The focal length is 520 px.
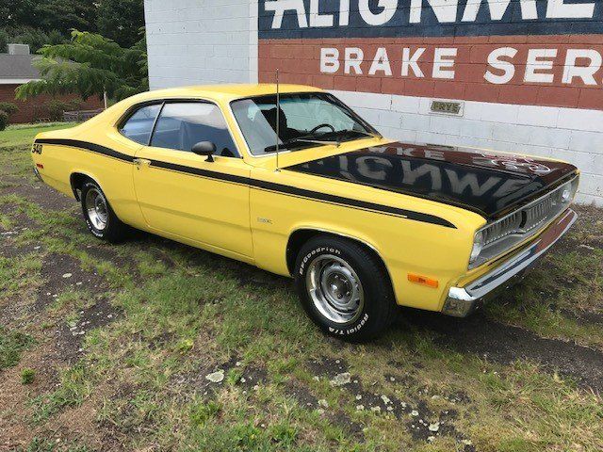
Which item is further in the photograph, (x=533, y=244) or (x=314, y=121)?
(x=314, y=121)

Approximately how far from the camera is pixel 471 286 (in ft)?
9.73

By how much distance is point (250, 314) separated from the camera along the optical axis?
3.90 meters

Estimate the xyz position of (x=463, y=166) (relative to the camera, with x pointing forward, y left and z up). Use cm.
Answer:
(361, -112, 42)

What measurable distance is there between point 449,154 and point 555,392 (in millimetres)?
1846

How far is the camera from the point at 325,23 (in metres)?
8.09

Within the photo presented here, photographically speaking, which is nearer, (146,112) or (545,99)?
(146,112)

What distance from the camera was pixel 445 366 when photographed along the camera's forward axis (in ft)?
10.7

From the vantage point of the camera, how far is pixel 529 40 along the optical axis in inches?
245

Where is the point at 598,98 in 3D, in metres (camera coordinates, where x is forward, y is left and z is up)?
(5.91, -3.38, 1.45)

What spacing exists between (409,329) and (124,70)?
13732 mm

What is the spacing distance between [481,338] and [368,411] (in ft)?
3.85

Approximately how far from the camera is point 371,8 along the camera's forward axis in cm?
753

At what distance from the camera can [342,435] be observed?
8.80ft

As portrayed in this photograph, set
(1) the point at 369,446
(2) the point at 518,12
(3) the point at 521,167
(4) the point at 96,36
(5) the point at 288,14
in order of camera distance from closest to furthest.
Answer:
(1) the point at 369,446 → (3) the point at 521,167 → (2) the point at 518,12 → (5) the point at 288,14 → (4) the point at 96,36

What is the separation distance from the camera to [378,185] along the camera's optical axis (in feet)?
10.6

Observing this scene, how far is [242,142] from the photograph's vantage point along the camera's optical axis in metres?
3.93

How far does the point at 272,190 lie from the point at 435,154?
1.33 metres

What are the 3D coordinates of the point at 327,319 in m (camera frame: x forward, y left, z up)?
(3.57, -0.18, -0.64)

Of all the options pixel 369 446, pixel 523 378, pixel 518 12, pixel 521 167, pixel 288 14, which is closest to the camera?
pixel 369 446

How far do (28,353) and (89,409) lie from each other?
86cm

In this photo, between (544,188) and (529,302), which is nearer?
(544,188)

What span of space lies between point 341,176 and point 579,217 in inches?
155
